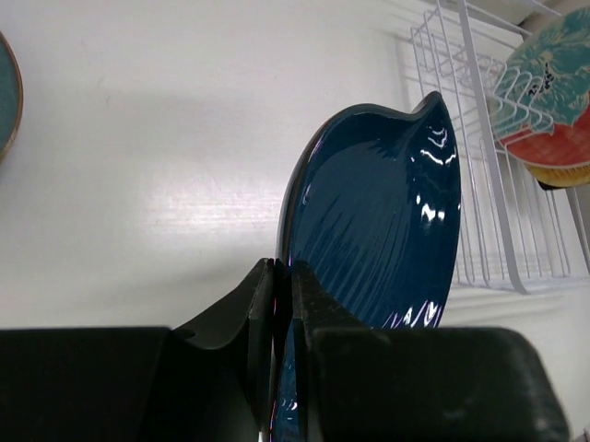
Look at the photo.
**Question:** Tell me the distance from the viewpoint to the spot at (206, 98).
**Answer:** 0.361 meters

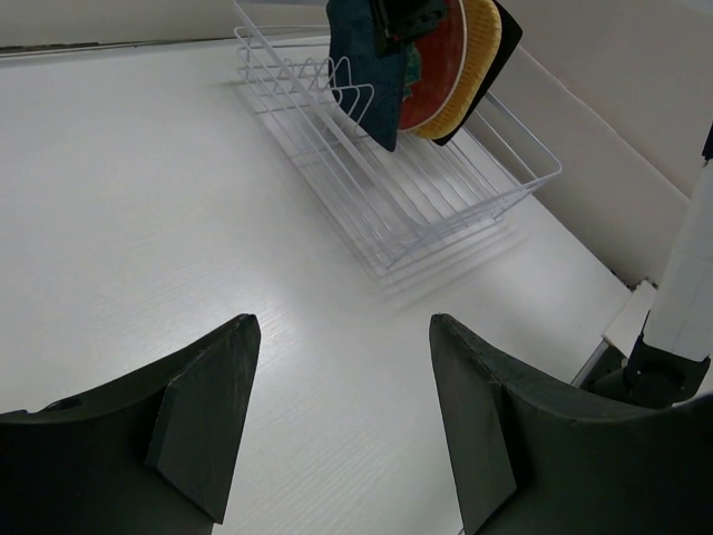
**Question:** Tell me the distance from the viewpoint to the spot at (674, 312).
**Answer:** 0.404 meters

